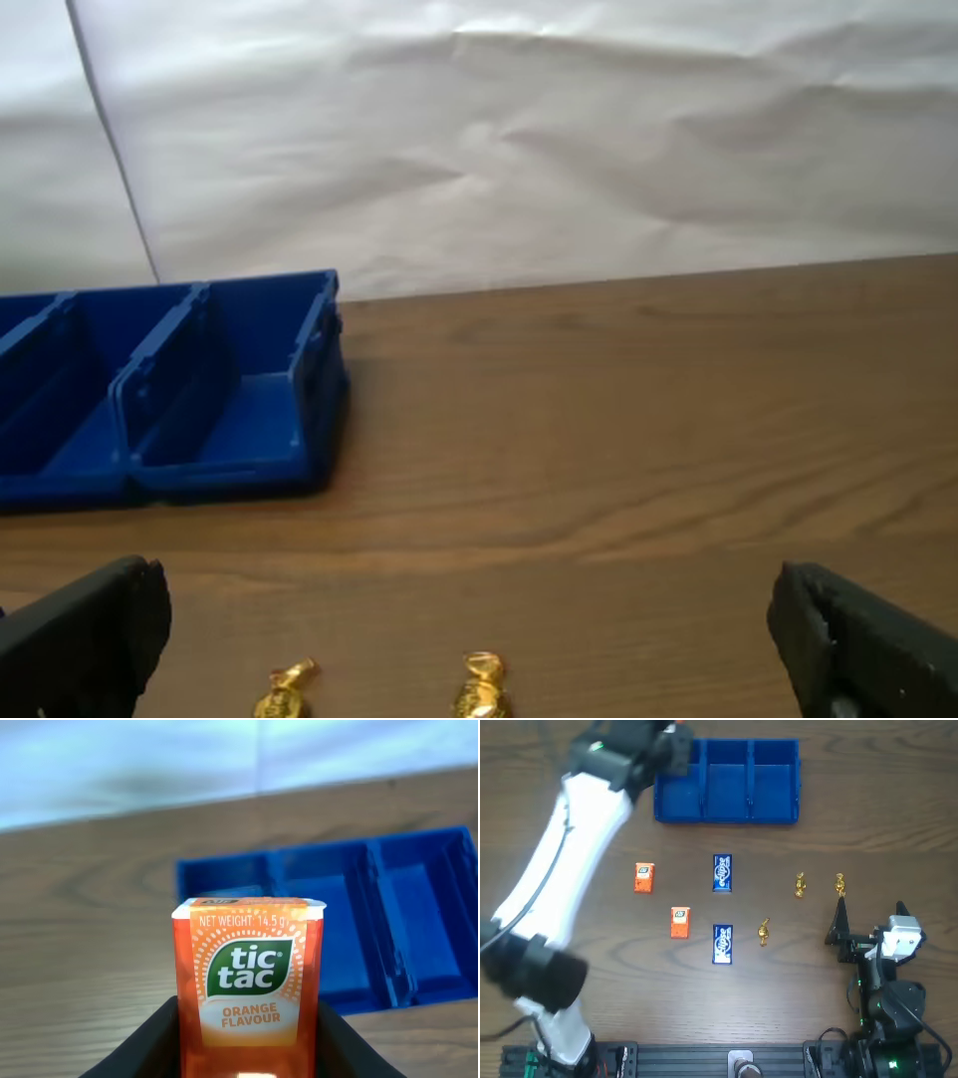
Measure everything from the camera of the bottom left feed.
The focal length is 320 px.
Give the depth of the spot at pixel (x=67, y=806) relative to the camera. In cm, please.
38.4

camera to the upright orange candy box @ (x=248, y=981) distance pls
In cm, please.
7.7

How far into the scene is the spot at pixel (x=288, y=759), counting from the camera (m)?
0.351

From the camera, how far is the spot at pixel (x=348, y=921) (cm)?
36.9

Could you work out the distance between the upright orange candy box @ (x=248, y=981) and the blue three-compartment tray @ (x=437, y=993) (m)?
0.328

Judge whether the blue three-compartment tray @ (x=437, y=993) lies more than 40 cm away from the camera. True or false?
false

